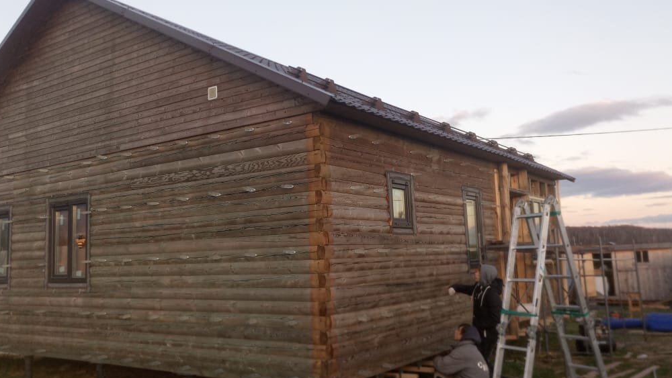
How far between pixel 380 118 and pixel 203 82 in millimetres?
3319

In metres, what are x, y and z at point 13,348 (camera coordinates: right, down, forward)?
(-7.42, 3.66, 12.80)

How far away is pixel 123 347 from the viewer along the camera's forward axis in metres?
10.8

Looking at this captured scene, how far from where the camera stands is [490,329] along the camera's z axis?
9859mm

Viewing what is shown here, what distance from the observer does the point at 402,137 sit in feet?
35.7

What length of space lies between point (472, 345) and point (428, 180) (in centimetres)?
427

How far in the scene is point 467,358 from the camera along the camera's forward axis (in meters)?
7.93

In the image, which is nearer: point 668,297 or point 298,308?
point 298,308

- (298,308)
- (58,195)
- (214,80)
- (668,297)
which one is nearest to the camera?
(298,308)

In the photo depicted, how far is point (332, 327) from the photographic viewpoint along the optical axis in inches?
328

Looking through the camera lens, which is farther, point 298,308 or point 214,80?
point 214,80

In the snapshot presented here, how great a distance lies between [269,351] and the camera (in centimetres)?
881

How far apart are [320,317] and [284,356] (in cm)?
93

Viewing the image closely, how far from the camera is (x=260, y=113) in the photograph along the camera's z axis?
9.32m

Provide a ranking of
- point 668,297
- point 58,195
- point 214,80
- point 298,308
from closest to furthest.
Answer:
1. point 298,308
2. point 214,80
3. point 58,195
4. point 668,297

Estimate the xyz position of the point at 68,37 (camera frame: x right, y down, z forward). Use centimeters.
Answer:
(-605, -342, 1273)

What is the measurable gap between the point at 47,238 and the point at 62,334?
7.00 ft

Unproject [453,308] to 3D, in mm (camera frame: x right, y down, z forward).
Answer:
(2491, 2543, 12026)

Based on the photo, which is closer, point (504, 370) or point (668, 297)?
point (504, 370)

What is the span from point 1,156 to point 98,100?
371 centimetres

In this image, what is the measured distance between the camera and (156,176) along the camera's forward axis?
10.7m

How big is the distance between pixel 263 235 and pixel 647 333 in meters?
12.6

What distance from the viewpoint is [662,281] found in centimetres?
2485
